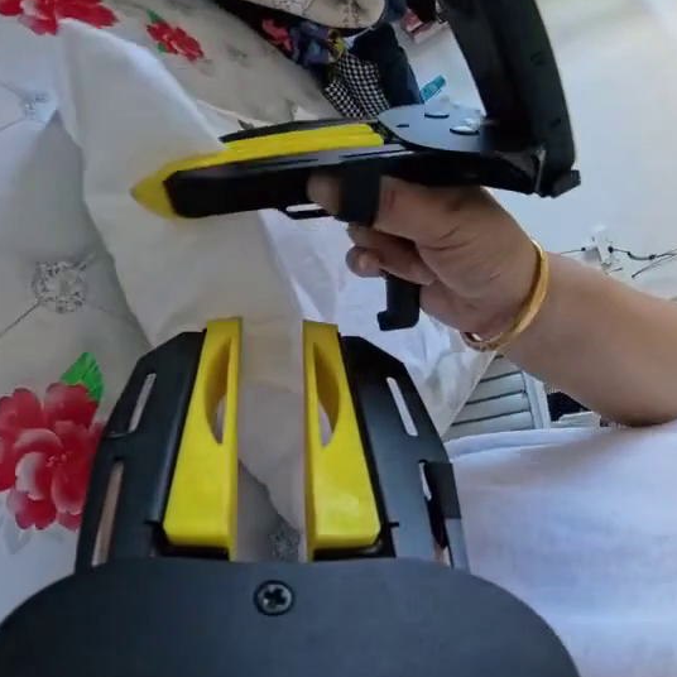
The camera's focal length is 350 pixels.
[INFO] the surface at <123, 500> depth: 6cm
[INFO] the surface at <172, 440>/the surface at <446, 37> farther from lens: the surface at <446, 37>
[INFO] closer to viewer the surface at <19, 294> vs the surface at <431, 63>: the surface at <19, 294>
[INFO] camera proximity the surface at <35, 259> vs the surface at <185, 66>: the surface at <35, 259>
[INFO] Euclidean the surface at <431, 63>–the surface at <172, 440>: 272cm
